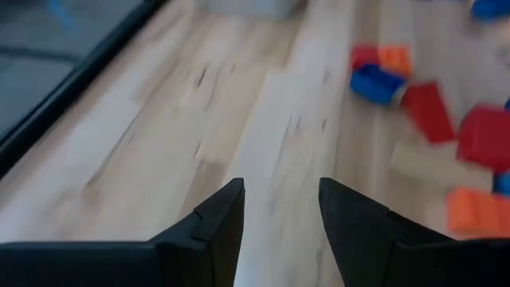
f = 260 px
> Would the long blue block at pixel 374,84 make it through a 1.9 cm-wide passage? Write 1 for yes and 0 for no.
0
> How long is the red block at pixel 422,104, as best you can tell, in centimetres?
~6.2 cm
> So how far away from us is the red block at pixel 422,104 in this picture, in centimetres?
~25.5 cm
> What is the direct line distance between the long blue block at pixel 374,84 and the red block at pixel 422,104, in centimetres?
~5.0 cm
